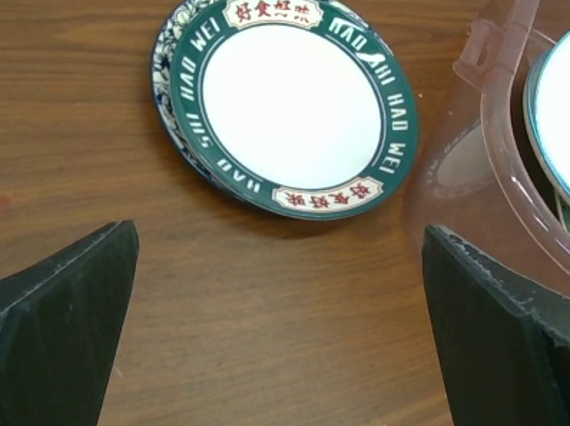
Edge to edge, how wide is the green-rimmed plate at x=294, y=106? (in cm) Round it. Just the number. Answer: 20
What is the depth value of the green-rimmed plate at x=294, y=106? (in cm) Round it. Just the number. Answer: 45
